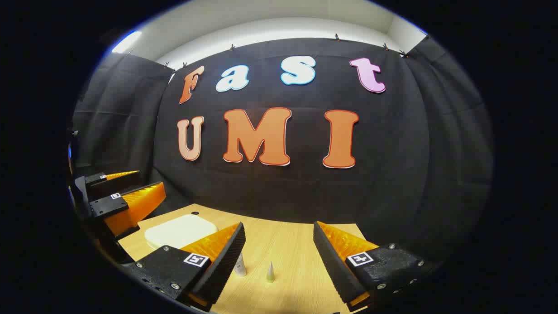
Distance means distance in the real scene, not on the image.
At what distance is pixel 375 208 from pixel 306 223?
1.300 feet

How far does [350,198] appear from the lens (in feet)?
2.114

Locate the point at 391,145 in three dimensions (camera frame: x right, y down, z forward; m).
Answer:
(0.546, -0.066, 0.554)

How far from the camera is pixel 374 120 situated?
0.559m

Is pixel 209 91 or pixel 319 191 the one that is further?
pixel 209 91

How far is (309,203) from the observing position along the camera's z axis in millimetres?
697

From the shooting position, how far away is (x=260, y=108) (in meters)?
0.675

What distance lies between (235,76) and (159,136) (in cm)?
82.9

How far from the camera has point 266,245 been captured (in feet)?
1.728

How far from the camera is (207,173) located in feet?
2.614

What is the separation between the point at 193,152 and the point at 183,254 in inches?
34.51

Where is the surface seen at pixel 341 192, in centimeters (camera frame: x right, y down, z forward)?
(30.7, 19.6, 64.9)

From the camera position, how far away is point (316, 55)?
1.902ft

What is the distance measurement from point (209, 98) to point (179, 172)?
605mm

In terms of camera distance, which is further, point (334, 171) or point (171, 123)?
point (171, 123)

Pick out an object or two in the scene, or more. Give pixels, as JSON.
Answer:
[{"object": "white tube", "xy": [240, 266]}, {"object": "suitcase", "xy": [181, 230]}]

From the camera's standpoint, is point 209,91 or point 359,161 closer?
point 359,161

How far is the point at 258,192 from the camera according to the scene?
29.44 inches
